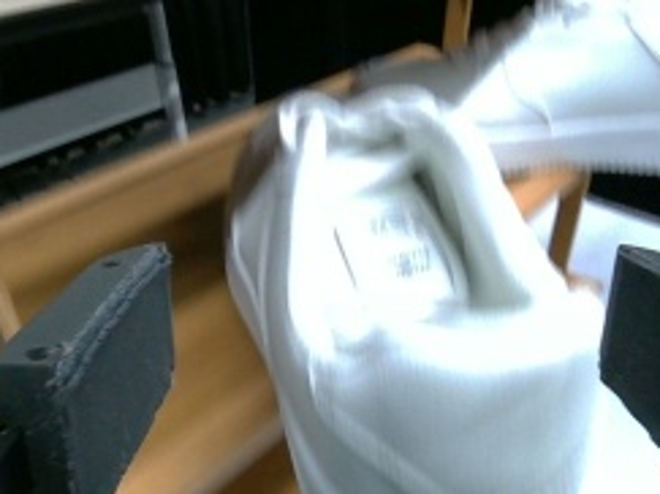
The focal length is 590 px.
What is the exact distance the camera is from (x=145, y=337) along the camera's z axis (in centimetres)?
8.9

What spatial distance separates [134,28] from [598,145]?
1903 mm

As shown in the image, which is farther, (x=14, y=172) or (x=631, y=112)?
(x=14, y=172)

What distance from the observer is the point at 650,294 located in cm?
8.9

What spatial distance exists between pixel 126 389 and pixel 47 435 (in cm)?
1.6

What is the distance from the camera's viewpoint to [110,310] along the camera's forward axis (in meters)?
0.08

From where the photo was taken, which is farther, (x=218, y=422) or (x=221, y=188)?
(x=221, y=188)

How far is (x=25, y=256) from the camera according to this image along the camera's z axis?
1.036ft

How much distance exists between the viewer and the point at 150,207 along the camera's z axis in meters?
0.35

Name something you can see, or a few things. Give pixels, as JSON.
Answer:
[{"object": "wooden shelf", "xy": [172, 240]}]

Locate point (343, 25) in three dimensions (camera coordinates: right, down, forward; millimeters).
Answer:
(42, -684, 1811)

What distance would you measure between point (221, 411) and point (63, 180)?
218.8 centimetres

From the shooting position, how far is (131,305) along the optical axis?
0.274 ft

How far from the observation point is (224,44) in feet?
7.52

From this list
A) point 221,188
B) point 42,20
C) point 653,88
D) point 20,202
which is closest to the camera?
point 653,88

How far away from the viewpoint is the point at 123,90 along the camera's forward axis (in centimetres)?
196.3

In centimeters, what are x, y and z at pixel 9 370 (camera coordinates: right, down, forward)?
(-3.5, 1.4, 6.5)

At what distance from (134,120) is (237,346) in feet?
7.30
